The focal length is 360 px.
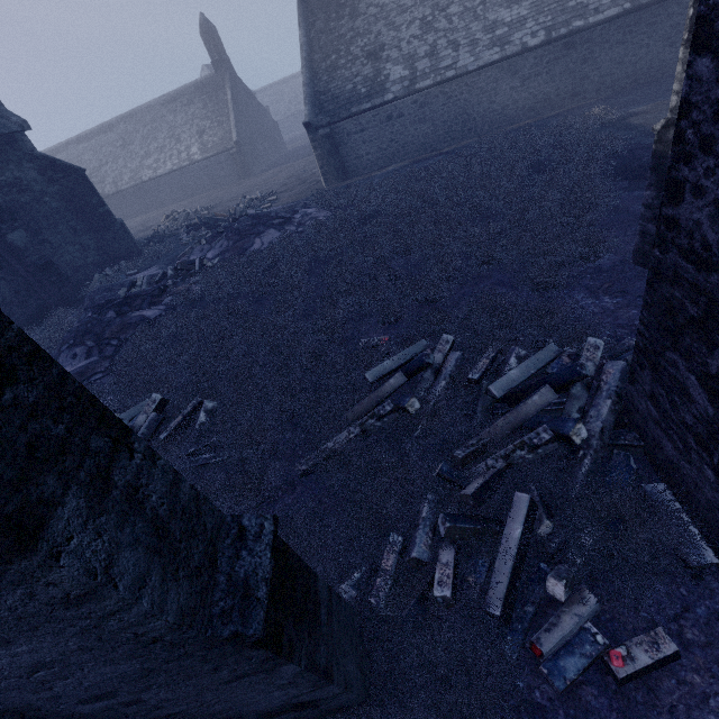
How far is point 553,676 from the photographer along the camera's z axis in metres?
2.81

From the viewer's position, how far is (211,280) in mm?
12117

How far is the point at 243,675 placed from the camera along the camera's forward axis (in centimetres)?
200

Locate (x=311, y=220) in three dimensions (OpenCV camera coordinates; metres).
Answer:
(-2.06, -6.00, 15.55)

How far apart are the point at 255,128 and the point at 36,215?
29.7 m

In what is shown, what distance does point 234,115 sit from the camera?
34719mm

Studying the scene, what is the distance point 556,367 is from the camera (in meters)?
4.82

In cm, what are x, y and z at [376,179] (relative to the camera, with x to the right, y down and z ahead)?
(88, -915, 1825)

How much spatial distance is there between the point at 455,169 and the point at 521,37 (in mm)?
7827

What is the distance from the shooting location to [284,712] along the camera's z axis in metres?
2.54

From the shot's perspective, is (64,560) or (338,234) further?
(338,234)

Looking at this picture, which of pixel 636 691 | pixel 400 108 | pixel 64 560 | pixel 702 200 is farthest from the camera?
pixel 400 108

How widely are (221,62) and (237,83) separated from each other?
212 centimetres

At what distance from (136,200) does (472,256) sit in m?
43.4

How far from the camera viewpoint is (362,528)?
4156 millimetres

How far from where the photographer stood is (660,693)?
8.65 ft

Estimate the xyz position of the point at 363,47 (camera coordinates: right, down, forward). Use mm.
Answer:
(205, -16219, 18703)

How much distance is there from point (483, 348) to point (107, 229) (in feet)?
69.4

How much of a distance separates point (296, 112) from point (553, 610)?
284 feet

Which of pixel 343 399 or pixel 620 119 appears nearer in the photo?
pixel 343 399

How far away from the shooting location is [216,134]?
35.3 meters

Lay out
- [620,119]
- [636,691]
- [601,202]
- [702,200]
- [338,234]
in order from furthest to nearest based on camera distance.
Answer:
[620,119], [338,234], [601,202], [636,691], [702,200]
